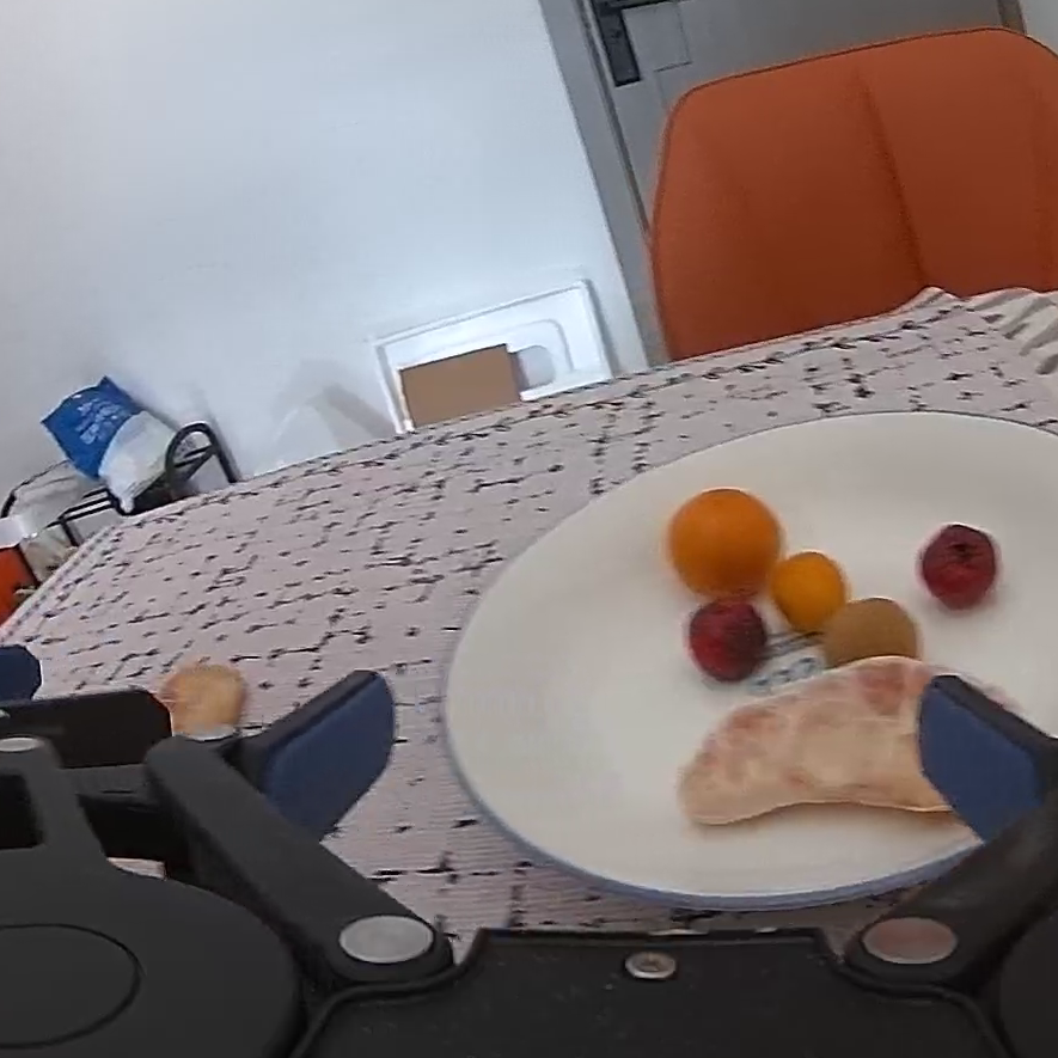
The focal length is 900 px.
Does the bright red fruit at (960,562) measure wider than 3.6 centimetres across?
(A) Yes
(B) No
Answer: B
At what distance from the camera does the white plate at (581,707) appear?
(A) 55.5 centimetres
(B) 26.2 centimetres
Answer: B
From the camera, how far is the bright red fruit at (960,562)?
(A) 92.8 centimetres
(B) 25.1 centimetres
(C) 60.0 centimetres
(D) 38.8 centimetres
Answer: B
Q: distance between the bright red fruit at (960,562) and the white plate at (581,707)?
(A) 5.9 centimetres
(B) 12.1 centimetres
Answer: B
